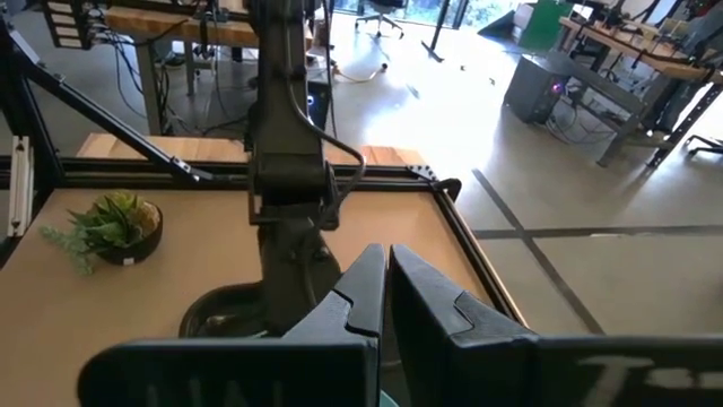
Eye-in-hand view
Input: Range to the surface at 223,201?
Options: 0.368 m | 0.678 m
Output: 0.678 m
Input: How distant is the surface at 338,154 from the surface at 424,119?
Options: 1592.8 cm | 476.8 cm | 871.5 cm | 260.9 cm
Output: 260.9 cm
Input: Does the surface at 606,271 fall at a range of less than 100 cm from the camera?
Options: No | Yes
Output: No
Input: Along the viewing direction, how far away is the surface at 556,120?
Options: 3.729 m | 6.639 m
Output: 3.729 m
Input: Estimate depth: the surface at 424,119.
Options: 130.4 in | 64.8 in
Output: 130.4 in
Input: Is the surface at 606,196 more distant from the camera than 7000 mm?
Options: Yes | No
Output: No
